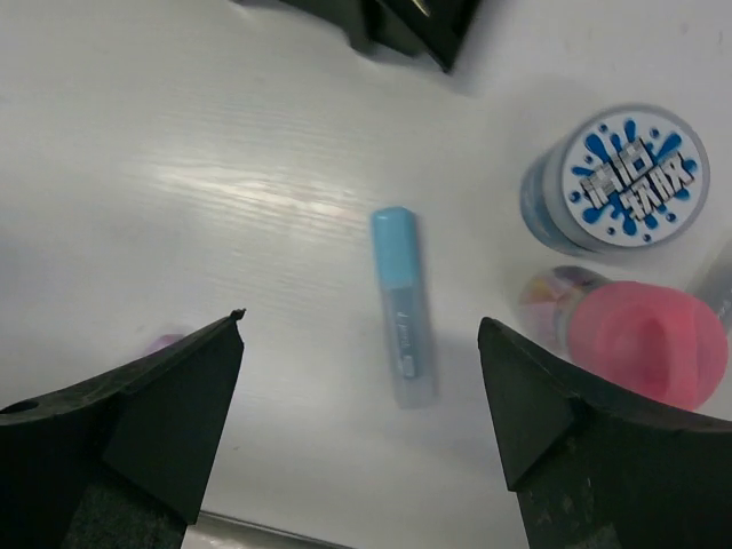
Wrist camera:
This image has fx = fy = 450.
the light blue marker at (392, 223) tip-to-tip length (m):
0.12
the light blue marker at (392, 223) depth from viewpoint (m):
0.25
